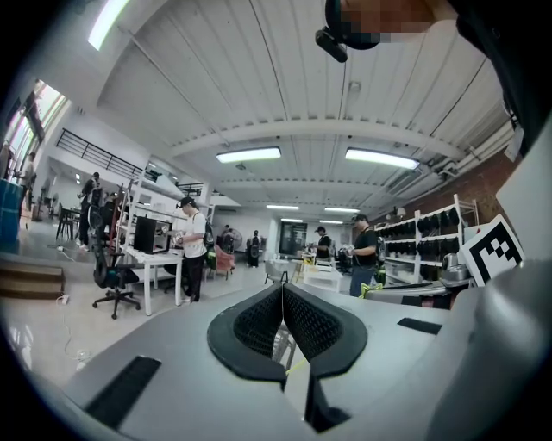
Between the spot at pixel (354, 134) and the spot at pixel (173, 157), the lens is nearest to the spot at pixel (354, 134).
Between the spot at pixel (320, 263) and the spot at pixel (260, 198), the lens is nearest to the spot at pixel (320, 263).
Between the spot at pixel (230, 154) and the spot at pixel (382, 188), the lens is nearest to the spot at pixel (230, 154).
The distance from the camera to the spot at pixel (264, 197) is 4.94 metres.
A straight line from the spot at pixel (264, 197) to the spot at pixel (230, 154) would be 2.99 metres long.
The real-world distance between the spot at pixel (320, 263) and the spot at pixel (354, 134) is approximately 2.08 metres.
